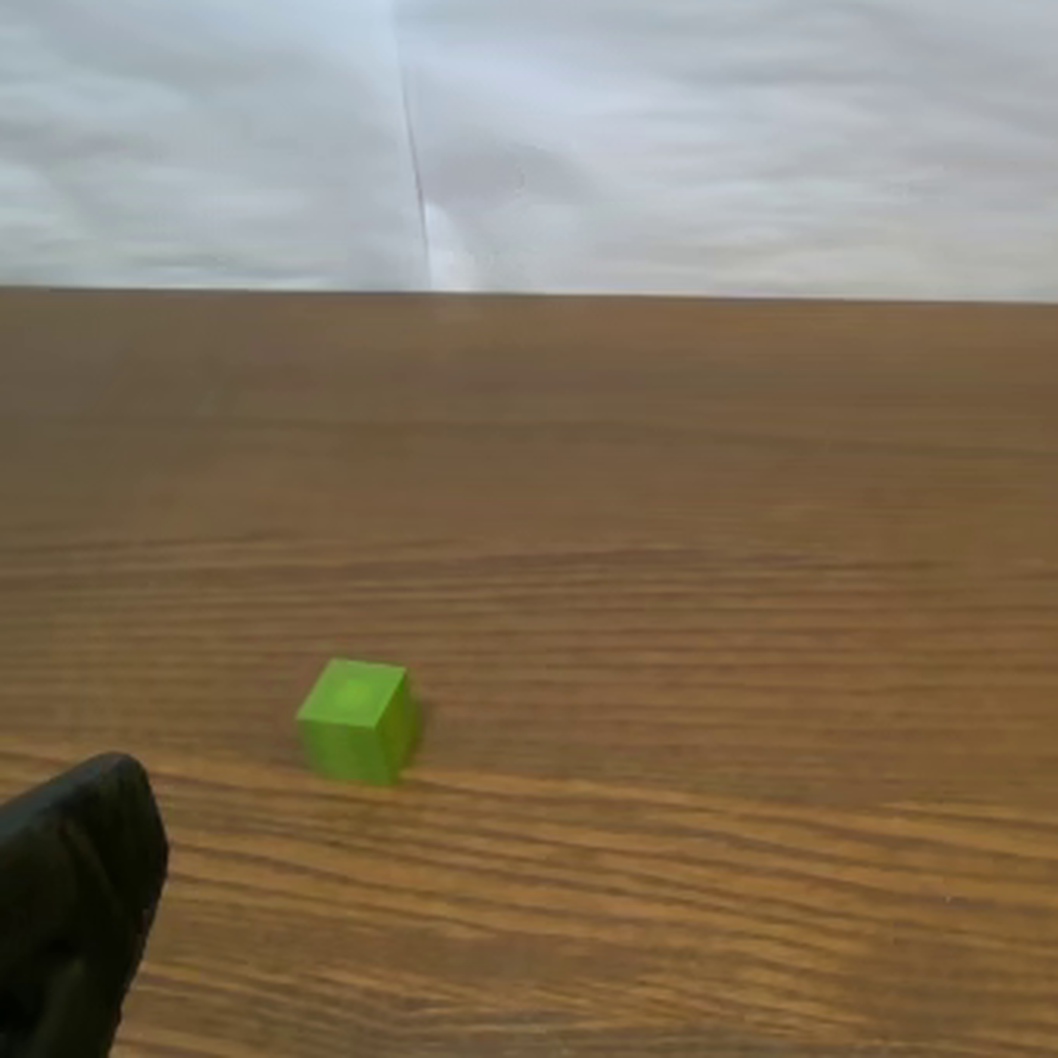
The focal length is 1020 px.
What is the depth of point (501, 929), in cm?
27.5
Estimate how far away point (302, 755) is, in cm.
33.2
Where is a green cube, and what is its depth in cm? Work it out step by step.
Pixel: (358, 715)
Endpoints: (296, 715), (419, 727)
Size in the image = √((419 − 296)² + (727 − 715)²) = 124 px
Actual size ≈ 3.9 cm
Distance from the camera = focal length × actual size ÷ size in the image = 1020 × 3.9 ÷ 124 = 32.1 cm
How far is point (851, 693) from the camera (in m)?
0.346
